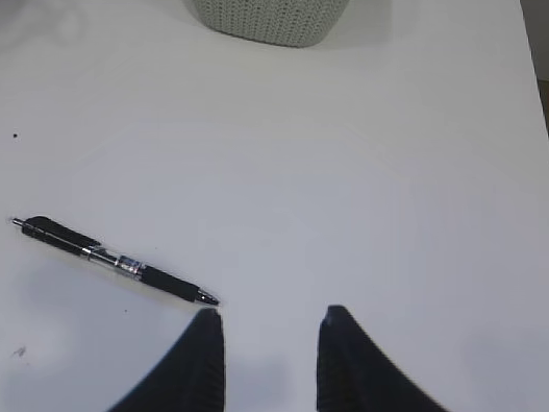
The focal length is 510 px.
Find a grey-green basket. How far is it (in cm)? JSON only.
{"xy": [282, 15], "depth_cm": 42.4}
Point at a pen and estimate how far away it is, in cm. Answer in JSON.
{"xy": [41, 228], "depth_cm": 33.8}
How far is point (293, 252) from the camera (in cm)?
37.2
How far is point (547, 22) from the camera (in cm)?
135.3
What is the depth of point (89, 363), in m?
0.314
